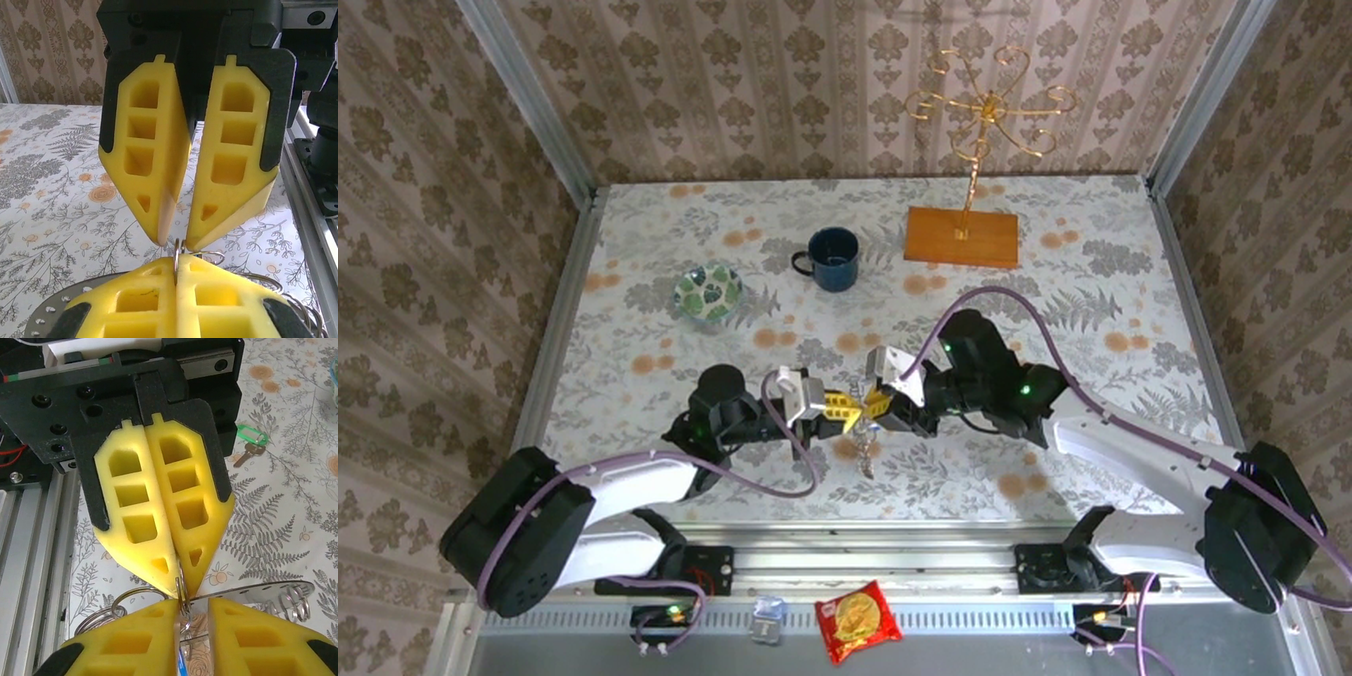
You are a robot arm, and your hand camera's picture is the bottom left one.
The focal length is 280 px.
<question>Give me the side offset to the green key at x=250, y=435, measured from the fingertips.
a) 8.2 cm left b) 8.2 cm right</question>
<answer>b) 8.2 cm right</answer>
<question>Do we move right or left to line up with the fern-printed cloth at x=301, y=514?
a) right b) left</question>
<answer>a) right</answer>
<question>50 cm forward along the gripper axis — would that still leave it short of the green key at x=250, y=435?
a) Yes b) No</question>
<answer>b) No</answer>
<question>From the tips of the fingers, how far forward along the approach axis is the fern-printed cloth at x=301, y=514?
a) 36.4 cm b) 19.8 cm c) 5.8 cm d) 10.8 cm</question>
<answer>b) 19.8 cm</answer>
